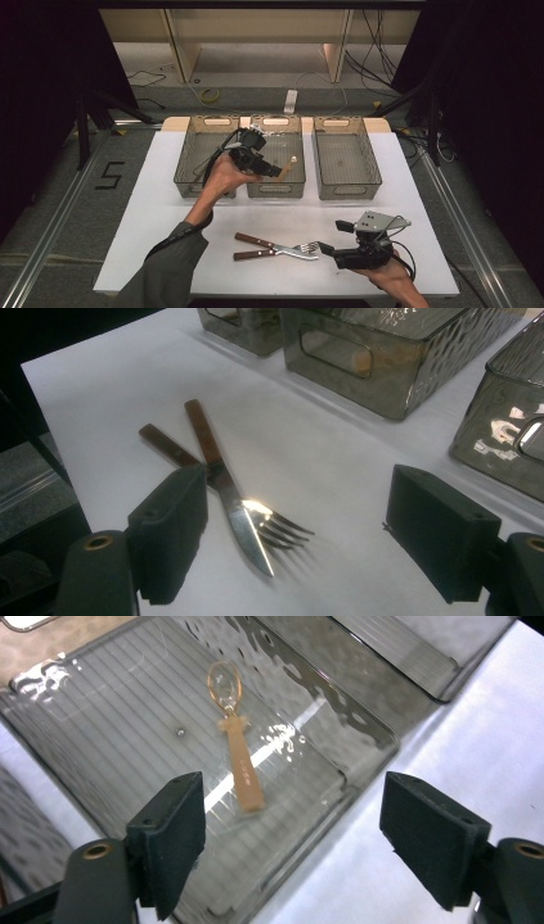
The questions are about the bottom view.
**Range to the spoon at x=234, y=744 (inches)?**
8.7 in

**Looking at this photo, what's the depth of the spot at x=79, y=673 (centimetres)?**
23.7 cm

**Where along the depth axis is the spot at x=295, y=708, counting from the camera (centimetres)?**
22.4 cm

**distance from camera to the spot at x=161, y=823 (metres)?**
0.067 m

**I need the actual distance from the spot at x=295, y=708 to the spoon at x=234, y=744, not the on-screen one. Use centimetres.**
5.7 cm

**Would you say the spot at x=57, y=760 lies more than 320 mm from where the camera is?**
no

